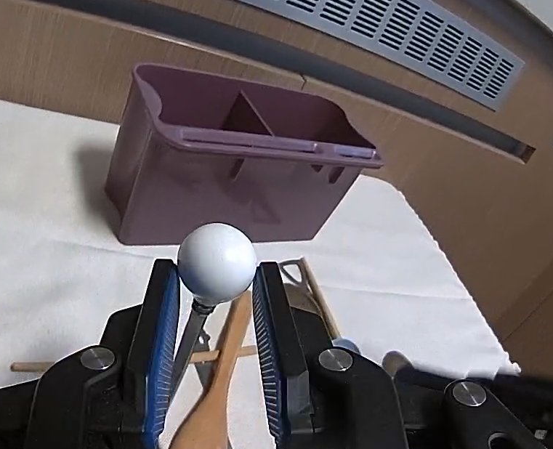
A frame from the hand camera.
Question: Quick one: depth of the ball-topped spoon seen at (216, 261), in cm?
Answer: 11.5

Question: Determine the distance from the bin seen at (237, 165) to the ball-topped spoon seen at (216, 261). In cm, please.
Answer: 17.0

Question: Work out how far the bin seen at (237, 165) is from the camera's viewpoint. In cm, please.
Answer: 27.9

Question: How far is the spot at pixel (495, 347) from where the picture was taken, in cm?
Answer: 39.9

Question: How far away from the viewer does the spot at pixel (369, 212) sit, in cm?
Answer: 48.4

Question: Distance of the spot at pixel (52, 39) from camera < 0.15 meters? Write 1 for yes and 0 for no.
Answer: 0

